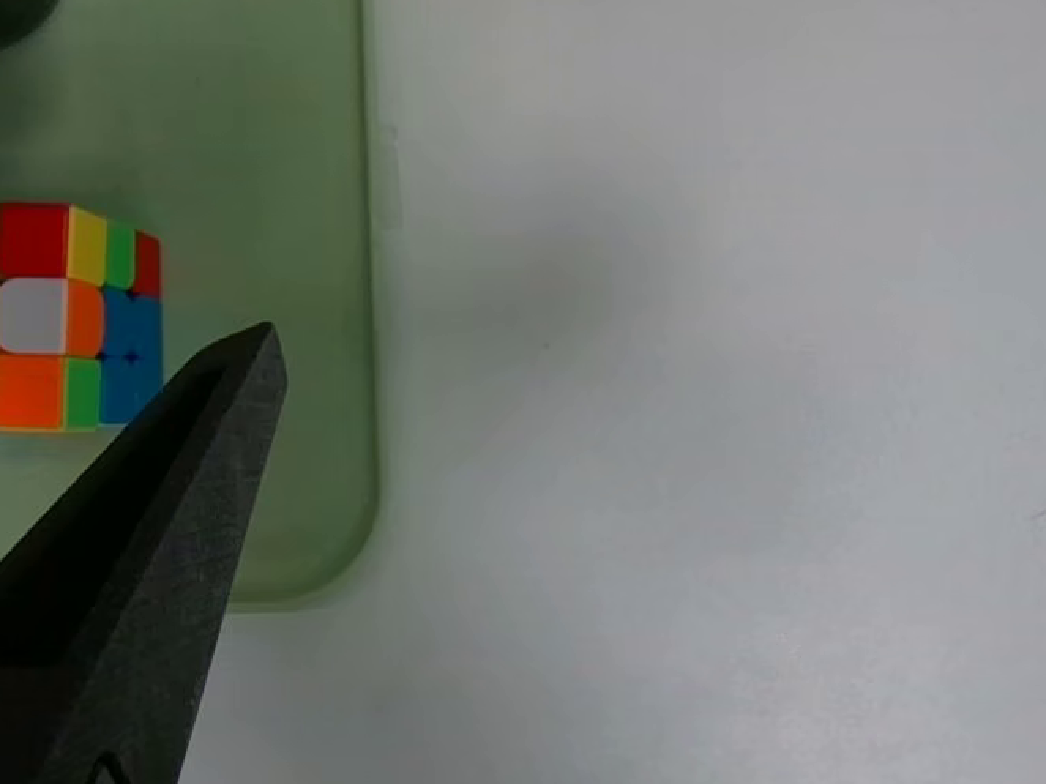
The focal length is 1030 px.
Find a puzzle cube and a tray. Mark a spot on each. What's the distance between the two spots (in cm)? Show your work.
Puzzle cube: at (2, 292), depth ~ 24.8 cm
Tray: at (171, 111), depth ~ 30.6 cm
Offset in the image plane ~ 6.3 cm
Depth offset = 30.6 - 24.8 = 5.8 cm
Straight-line distance = sqrt(offset in the image plane**2 + depth offset**2) = sqrt(6.3**2 + 5.8**2) = 8.6 cm
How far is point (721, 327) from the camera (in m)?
0.305
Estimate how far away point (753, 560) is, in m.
0.302
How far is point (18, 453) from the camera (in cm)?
30.2
